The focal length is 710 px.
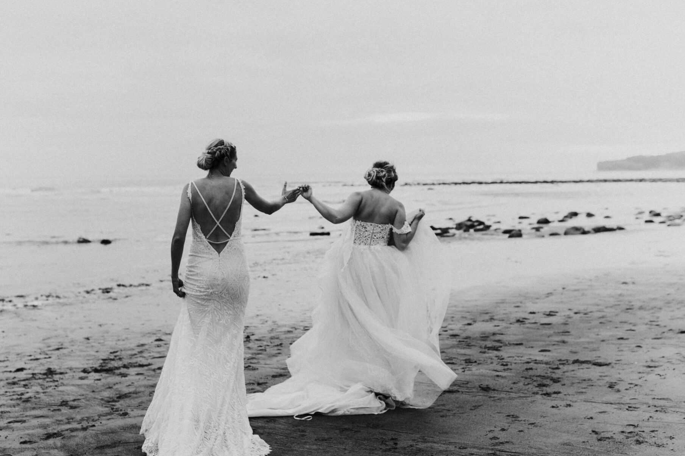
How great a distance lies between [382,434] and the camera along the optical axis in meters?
6.12

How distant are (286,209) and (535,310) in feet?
105

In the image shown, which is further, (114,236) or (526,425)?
(114,236)

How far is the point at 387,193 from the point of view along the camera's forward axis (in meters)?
7.58

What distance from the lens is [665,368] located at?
7959mm

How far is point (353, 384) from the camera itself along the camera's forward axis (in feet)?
23.0

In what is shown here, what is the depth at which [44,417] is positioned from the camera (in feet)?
21.8

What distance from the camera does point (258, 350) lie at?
31.4 feet

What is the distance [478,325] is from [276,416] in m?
5.03

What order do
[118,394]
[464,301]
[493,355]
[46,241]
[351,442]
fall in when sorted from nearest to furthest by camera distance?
1. [351,442]
2. [118,394]
3. [493,355]
4. [464,301]
5. [46,241]

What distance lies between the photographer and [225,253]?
585 cm

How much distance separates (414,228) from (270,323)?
4599mm

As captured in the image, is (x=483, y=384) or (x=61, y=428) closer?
(x=61, y=428)

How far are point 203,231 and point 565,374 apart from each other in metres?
4.45

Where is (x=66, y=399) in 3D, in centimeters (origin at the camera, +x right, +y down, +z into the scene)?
(-279, 174, 726)

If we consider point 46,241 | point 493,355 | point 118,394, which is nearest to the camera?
point 118,394

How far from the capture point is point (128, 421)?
654cm

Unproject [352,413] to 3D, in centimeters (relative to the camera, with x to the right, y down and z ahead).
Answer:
(9, 173, 670)

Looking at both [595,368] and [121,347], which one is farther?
[121,347]

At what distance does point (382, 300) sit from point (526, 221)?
84.8ft

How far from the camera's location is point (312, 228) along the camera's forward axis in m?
30.1

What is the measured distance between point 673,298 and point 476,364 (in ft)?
19.2

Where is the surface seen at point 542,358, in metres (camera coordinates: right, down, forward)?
(2.43, 1.58, 8.68)
